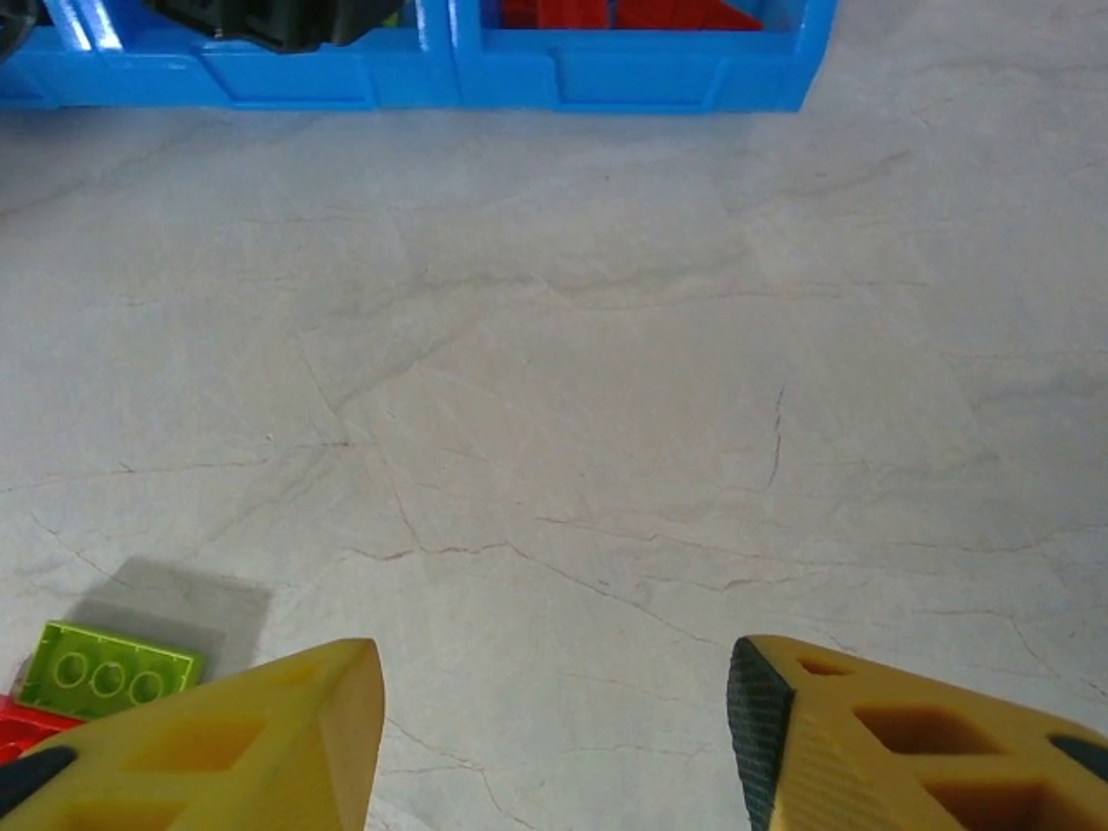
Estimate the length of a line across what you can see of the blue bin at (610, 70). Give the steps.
Physical size ≈ 15.0 cm
Edges: (456, 56), (823, 56)
Apparent size = 823 - 456 = 367 px
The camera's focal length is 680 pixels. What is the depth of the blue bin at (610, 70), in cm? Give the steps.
Depth = focal length × physical size / apparent size = 680 × 15.0 / 367 = 27.8 cm
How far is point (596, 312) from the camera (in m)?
0.31
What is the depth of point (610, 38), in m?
0.28
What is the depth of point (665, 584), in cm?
27.6
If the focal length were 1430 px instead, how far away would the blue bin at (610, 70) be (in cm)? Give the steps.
Depth = focal length × physical size / apparent size = 1430 × 15.0 / 367 = 58.4 cm
